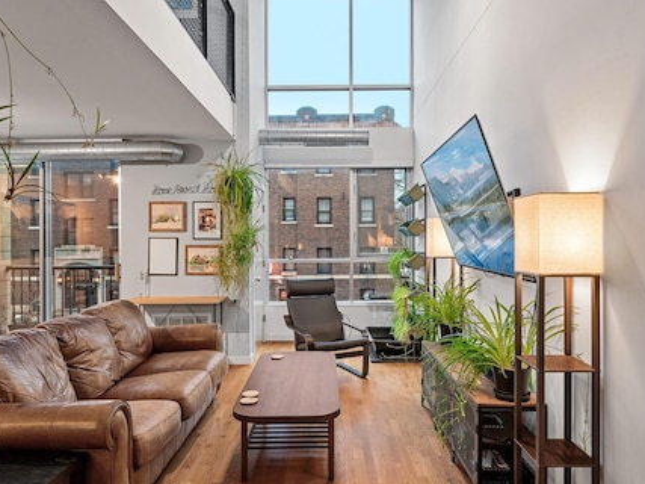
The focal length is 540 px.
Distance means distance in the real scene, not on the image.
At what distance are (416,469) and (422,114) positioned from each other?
4585mm

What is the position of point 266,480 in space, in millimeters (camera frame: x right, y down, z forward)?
(-334, 1418, 3247)

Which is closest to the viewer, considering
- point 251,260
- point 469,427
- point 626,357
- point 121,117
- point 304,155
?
point 626,357

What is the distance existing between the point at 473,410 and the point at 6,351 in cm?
252

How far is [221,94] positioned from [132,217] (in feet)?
6.40

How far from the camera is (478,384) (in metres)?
3.24

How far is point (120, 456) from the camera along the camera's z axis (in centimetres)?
257

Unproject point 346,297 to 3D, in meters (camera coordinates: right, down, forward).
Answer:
(0.34, 0.77, 7.59)

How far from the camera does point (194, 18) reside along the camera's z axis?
4560 mm

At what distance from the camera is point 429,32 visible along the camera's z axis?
6.24 m

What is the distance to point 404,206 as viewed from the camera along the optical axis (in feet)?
24.8

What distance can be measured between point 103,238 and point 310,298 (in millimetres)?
2695

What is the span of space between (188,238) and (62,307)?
1901mm

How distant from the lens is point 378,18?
775cm

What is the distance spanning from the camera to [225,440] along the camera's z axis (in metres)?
3.86

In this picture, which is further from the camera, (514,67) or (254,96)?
(254,96)

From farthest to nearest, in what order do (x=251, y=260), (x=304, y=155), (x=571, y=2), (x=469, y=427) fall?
1. (x=304, y=155)
2. (x=251, y=260)
3. (x=469, y=427)
4. (x=571, y=2)

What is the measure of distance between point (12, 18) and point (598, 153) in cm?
292

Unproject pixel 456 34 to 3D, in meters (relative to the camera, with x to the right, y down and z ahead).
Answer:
(1.21, -1.88, 4.88)

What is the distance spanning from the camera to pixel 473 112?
437cm

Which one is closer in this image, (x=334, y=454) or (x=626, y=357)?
(x=626, y=357)

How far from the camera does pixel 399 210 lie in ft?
25.0

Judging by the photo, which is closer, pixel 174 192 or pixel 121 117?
pixel 121 117
